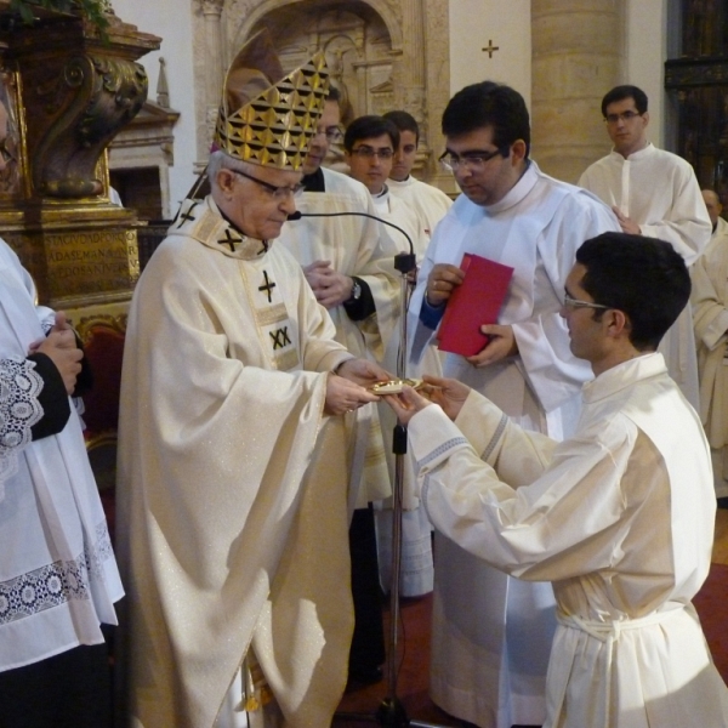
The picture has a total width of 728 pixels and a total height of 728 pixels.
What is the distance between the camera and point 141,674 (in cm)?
239

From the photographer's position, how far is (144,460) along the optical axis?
7.61ft

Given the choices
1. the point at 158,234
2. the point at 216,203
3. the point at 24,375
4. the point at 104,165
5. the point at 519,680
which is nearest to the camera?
the point at 24,375

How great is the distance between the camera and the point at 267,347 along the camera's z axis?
2.47m

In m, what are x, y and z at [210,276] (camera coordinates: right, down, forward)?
(-0.39, -0.22, 2.37)

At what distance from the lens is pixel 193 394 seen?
226 centimetres

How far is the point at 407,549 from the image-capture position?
13.2 ft

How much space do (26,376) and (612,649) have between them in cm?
133

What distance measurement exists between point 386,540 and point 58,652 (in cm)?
223

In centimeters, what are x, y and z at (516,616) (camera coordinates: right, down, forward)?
(46, 76, 283)

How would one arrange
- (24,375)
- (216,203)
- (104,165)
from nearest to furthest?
(24,375) → (216,203) → (104,165)

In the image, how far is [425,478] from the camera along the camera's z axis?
2209 millimetres

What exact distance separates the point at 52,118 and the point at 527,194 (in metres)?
1.52

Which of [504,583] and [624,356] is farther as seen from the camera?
[504,583]

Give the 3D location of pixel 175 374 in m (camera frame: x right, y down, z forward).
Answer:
(-0.45, 0.02, 2.26)

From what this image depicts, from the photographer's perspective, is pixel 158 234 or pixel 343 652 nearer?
pixel 343 652

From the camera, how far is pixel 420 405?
229 cm

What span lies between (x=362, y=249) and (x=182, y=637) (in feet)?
5.56

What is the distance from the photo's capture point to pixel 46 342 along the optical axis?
1.91 m

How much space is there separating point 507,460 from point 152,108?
31.7 ft

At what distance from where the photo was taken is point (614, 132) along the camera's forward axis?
554cm

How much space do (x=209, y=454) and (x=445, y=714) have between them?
1.36 meters

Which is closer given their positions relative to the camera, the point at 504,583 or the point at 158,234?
the point at 504,583
